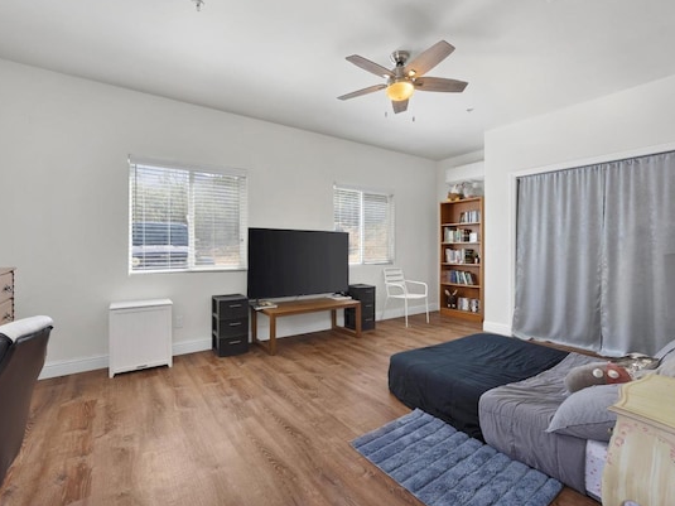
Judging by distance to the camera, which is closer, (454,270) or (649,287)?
(649,287)

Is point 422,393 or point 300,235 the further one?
point 300,235

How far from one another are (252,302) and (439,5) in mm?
3579

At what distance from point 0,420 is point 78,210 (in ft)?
9.41

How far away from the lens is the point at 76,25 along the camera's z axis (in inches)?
99.9

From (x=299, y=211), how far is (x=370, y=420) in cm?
304

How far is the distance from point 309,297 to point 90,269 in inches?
101

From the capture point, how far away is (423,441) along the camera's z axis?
2.12 metres

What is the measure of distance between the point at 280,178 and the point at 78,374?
121 inches

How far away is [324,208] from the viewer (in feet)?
16.4

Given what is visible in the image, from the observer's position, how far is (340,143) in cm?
516

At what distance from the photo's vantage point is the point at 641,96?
3.36 metres

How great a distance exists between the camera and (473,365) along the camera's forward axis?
2592 millimetres

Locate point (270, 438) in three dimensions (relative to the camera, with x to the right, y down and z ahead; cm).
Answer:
(-44, 123, 222)

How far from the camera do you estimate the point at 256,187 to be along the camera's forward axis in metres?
4.38

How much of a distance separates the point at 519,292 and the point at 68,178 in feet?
17.6

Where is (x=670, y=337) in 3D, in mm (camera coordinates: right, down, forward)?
(3309, 838, 3246)

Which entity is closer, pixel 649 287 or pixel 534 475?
pixel 534 475

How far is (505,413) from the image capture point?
1.95 meters

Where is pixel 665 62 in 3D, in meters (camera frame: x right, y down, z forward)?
(2.95, -1.71, 2.93)

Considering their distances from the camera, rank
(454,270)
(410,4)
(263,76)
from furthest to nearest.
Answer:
1. (454,270)
2. (263,76)
3. (410,4)

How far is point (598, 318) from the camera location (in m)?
3.79

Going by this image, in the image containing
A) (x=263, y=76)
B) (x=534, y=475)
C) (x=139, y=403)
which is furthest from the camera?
(x=263, y=76)
